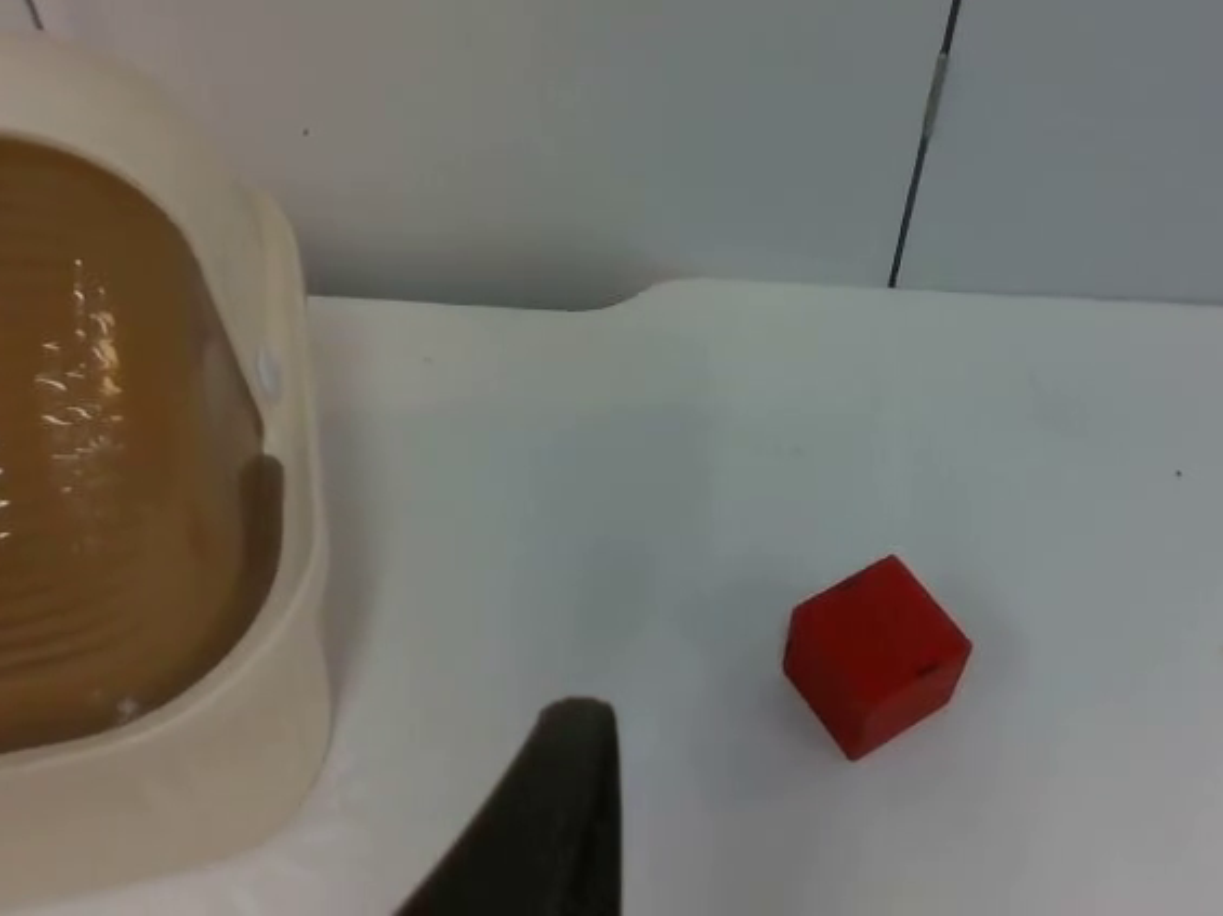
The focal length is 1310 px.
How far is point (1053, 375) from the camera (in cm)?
66.8
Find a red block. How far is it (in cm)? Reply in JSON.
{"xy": [875, 650], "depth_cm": 50.3}
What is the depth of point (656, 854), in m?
0.50
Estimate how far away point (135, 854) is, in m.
0.46
